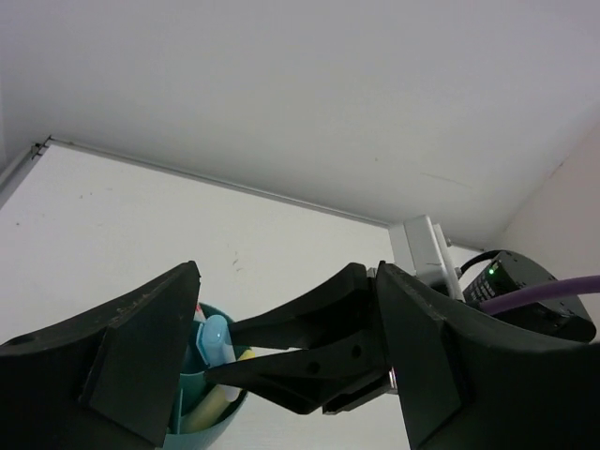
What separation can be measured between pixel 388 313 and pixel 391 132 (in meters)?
0.78

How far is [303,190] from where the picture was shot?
92.0cm

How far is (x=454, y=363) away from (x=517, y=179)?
3.588 feet

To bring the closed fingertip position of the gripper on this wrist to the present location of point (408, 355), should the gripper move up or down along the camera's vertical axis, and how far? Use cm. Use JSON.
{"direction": "down", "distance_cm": 2.0}

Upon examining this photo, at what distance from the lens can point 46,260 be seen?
0.50m

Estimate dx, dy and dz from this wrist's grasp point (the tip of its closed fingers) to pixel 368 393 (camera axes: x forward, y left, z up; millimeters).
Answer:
(80, -48, -86)

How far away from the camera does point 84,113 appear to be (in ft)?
2.37

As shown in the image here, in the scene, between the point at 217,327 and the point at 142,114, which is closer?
the point at 217,327

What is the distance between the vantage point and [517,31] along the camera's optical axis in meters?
0.74

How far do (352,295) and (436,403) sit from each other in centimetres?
15.2

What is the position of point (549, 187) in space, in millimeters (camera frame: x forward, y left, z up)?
(1006, -681, 104)

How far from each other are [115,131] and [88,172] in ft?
0.43

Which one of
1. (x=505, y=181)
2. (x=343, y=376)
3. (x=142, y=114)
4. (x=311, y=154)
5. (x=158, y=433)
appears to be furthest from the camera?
(x=505, y=181)

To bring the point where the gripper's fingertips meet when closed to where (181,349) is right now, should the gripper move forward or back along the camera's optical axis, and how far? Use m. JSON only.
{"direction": "back", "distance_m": 0.020}

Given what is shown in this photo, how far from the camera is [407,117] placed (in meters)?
0.84

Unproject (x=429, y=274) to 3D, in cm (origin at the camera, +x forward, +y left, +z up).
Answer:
(18.1, -6.2, -2.4)

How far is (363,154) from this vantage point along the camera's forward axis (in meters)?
0.88

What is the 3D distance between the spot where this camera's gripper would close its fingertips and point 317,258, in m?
0.59

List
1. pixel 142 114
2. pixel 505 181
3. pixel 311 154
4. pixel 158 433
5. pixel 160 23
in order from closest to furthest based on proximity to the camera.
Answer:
pixel 158 433, pixel 160 23, pixel 142 114, pixel 311 154, pixel 505 181

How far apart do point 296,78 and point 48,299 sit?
1.884 feet

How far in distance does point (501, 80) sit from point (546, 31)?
11.5 centimetres

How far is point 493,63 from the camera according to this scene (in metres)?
0.78

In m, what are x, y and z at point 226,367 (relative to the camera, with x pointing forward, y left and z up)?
(0.248, 0.052, -0.096)

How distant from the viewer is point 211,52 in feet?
2.26

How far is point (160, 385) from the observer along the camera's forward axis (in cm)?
11.1

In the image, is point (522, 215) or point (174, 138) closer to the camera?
point (174, 138)

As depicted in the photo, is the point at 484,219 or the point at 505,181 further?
the point at 484,219
